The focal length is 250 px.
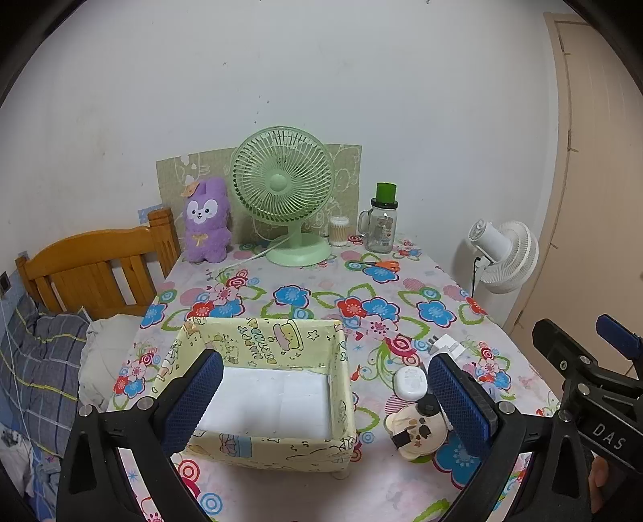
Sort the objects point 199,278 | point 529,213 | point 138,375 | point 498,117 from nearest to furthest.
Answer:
point 138,375 < point 199,278 < point 498,117 < point 529,213

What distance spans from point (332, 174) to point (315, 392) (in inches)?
15.48

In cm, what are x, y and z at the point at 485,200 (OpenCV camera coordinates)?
(64.4, -32.0, 79.5)

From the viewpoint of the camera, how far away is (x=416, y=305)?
1.528ft

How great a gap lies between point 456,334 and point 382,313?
0.478ft

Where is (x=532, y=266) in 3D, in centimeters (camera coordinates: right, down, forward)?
(69.7, -4.8, 60.5)

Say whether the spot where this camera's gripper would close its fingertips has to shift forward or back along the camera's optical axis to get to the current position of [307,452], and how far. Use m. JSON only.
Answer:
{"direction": "forward", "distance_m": 0.030}

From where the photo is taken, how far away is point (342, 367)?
0.231 m

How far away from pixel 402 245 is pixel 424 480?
62.6 cm

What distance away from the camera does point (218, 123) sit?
20.43 inches

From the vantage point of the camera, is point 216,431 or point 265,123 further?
point 265,123

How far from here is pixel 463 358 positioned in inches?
13.60

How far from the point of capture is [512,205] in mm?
828

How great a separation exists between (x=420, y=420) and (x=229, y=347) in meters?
0.262

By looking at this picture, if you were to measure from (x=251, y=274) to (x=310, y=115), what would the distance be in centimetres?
45.3

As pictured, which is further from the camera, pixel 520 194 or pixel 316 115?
pixel 520 194

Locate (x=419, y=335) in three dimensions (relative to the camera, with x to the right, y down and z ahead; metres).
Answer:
(0.165, 0.095, 0.395)

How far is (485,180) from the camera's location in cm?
74.8

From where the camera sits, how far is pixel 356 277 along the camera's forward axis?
555mm

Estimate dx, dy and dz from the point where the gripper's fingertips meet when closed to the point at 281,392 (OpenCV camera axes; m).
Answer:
(-0.055, 0.111, 0.163)

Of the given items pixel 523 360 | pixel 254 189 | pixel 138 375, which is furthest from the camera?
pixel 254 189

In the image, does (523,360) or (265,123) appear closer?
(523,360)

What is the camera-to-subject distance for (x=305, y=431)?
0.824ft

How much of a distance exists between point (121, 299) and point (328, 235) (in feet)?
2.599

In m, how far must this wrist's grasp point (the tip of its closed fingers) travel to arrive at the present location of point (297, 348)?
0.178

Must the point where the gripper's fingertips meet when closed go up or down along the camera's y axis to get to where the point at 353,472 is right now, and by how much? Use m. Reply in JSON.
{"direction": "down", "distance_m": 0.176}

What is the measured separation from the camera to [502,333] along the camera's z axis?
386 mm
